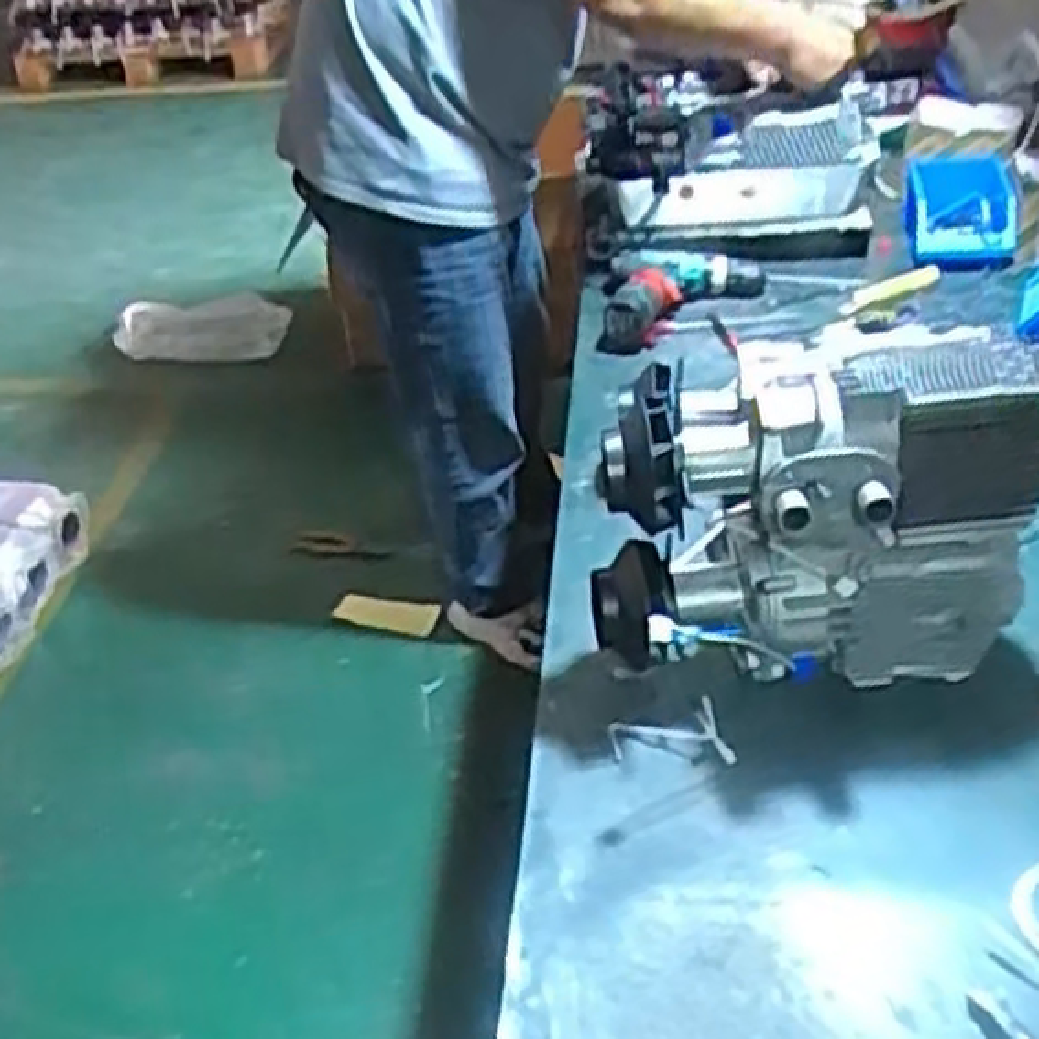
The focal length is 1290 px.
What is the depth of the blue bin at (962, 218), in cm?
166.7
